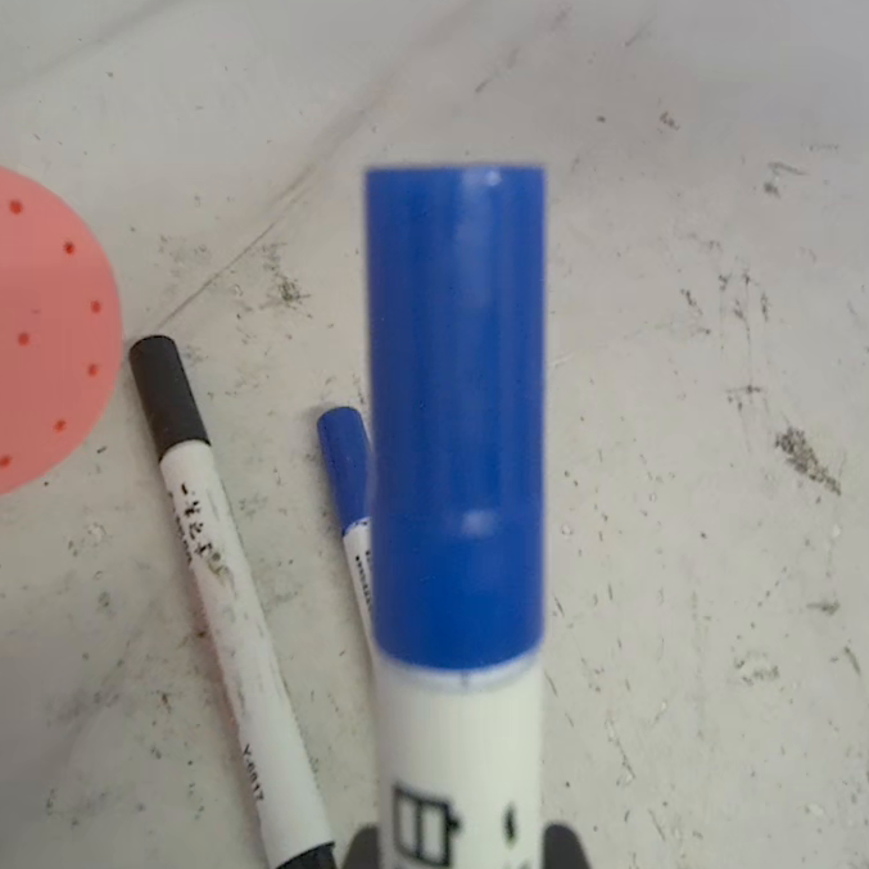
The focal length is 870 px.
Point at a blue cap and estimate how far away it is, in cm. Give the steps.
Position in the image: (455, 221)
Edges: (455, 167), (455, 670)
Apparent span = 670 - 167 = 503 px
True span ≈ 3.3 cm
Depth = focal length · true span / apparent span = 870 · 3.3 / 503 = 5.7 cm
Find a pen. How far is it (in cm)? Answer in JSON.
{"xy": [283, 788], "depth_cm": 18.7}
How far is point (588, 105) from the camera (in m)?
0.39
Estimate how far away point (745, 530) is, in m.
0.28
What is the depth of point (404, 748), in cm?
6.5
